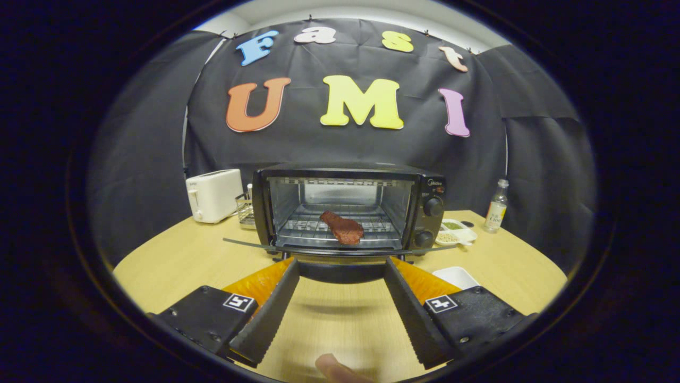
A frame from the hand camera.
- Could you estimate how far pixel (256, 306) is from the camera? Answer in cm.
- 6.6 centimetres
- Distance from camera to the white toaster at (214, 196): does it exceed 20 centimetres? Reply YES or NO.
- YES
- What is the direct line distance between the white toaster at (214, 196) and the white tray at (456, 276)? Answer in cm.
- 63.8 centimetres
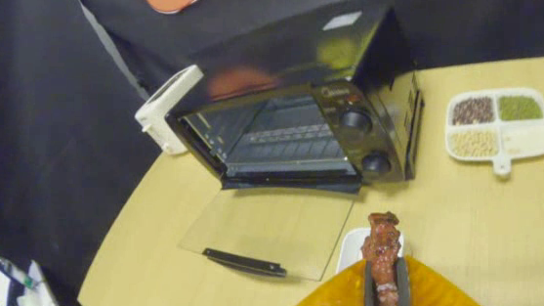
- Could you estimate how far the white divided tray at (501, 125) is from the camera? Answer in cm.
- 35.4 centimetres
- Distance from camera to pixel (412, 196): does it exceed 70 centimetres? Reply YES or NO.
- NO
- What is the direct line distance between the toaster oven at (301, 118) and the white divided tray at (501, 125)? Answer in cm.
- 33.8 centimetres
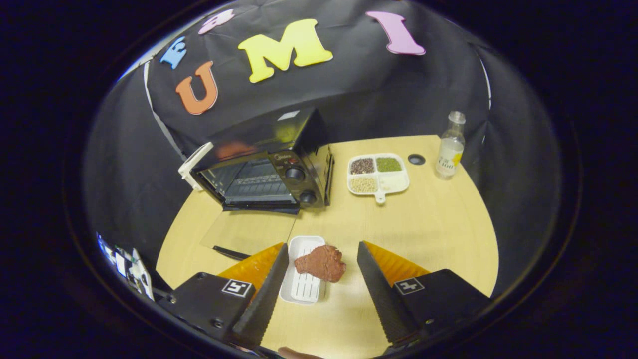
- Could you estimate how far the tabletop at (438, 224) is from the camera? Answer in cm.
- 27.3 centimetres
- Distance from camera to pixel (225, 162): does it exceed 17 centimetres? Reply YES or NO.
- YES
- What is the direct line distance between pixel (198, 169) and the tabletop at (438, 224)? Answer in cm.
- 59.0 centimetres
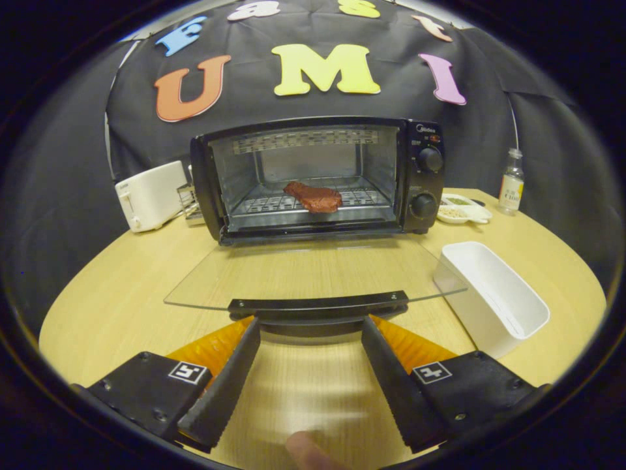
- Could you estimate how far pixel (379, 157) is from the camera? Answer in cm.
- 31.7 centimetres
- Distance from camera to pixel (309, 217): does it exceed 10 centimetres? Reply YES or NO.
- YES
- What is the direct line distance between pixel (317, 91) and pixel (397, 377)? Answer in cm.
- 75.5 centimetres
